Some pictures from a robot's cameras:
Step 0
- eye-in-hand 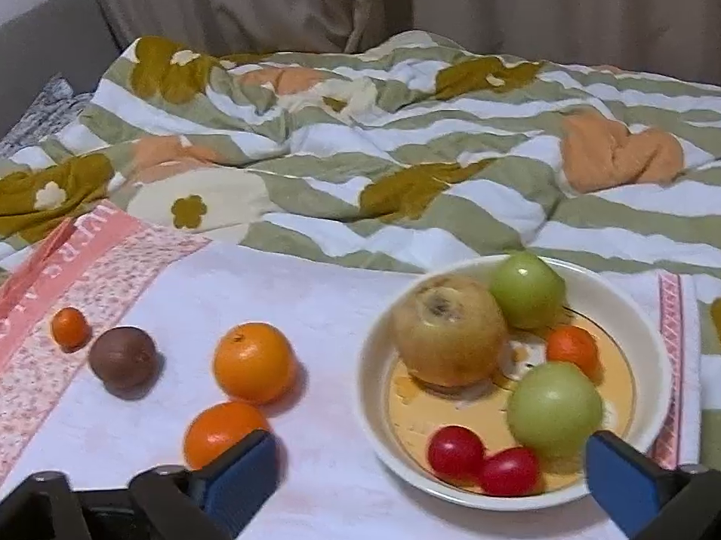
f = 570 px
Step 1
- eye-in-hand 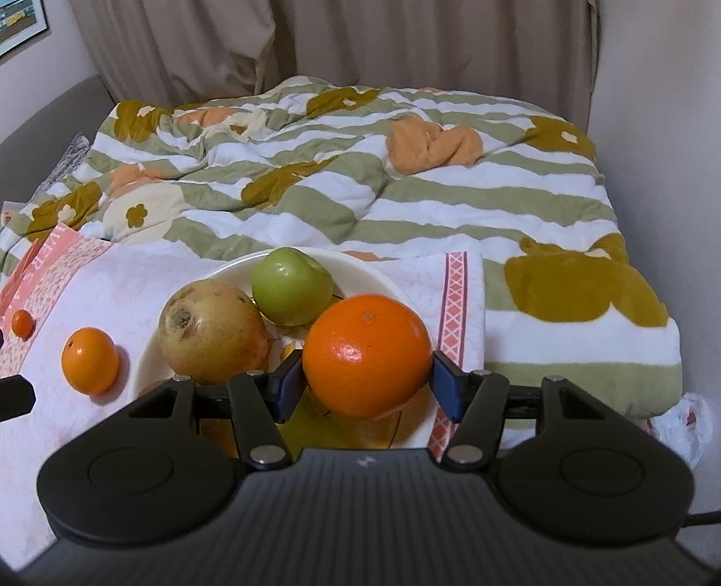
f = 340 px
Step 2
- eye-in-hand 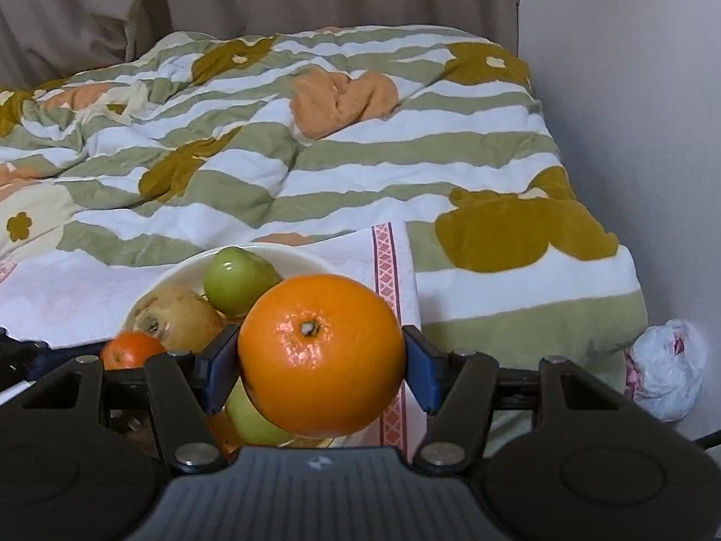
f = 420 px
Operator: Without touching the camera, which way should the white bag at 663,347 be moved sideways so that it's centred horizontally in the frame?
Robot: left
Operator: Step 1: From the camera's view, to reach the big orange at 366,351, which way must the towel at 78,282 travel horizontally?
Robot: right
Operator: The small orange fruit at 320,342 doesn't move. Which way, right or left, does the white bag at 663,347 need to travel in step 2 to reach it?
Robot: left
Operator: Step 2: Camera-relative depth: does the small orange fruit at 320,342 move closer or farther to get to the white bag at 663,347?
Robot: farther
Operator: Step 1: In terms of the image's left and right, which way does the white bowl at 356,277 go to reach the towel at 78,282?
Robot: left
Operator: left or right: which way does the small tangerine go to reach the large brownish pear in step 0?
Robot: right
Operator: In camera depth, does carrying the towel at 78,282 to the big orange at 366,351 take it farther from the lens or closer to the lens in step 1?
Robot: closer
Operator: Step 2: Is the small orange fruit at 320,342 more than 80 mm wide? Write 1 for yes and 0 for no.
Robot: 0
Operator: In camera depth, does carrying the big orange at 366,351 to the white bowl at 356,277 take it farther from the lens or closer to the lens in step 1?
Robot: farther
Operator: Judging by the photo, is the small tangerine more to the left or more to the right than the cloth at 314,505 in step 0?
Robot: left
